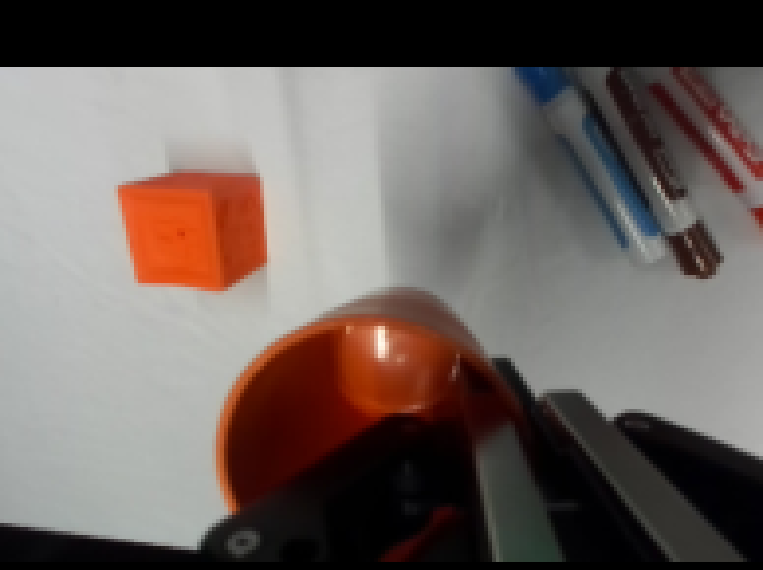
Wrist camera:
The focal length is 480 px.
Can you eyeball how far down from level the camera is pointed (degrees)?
about 66°
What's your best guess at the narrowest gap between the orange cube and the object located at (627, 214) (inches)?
about 6.0 inches
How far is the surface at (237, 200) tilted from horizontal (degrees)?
about 89°
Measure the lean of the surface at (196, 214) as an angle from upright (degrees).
about 86°
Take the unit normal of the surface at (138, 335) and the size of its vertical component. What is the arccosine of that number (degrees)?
about 0°
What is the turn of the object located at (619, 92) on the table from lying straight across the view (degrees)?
about 54°
